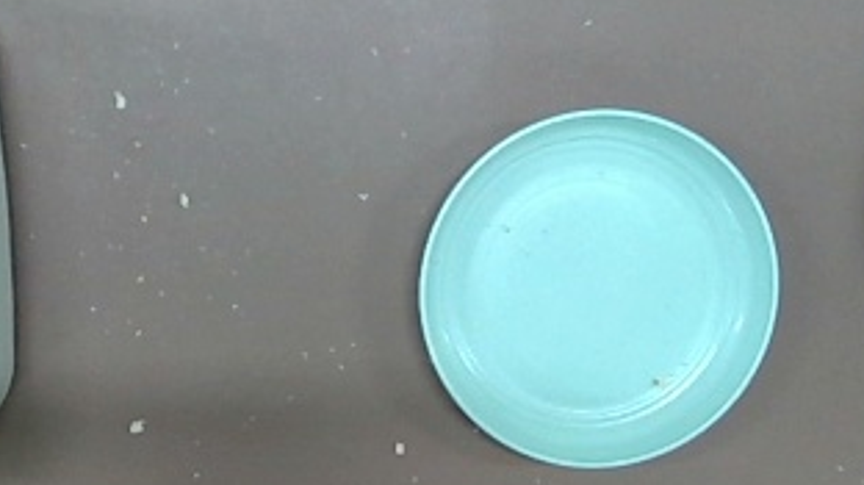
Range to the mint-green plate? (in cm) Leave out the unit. 60.0
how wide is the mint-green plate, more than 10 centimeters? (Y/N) Y.
